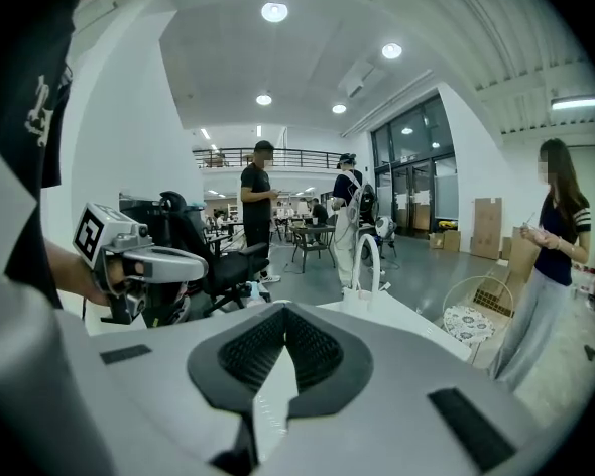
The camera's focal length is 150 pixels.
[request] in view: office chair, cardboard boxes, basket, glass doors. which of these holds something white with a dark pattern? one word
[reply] Basket
[request] Is it the spot seen at (x=376, y=267) or point (x=227, y=143) that's closer to the camera?
[reply] the spot seen at (x=376, y=267)
[request] Depth to point (x=269, y=199), please. (in metres)
[reply] about 1.61m
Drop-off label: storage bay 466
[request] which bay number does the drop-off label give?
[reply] Bay 466
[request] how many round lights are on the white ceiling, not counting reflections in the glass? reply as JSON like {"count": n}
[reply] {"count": 4}
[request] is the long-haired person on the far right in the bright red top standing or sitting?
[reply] They're standing, but the top is dark, not bright red.
